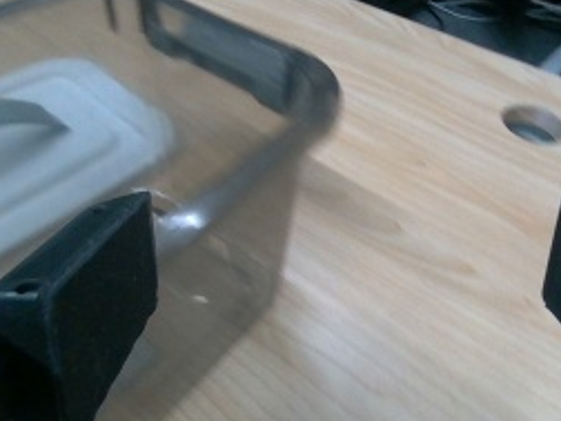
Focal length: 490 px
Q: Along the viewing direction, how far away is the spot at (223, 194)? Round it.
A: 15cm.
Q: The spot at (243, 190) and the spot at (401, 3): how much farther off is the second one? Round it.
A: 162cm.
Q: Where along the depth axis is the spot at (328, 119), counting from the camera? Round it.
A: 17cm.
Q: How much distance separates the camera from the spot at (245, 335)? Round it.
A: 25cm.
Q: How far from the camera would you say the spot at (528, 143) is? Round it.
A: 35cm.
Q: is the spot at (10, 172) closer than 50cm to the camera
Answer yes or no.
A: Yes.
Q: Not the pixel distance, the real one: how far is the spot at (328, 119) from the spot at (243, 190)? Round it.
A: 4cm.
